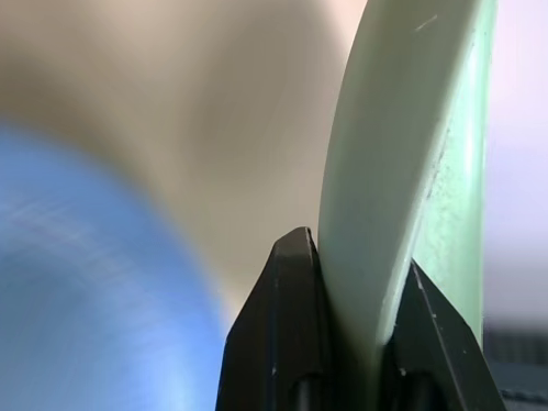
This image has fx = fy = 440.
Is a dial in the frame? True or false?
False
how far away is the point at (322, 306) from the camera in this shot
66 mm
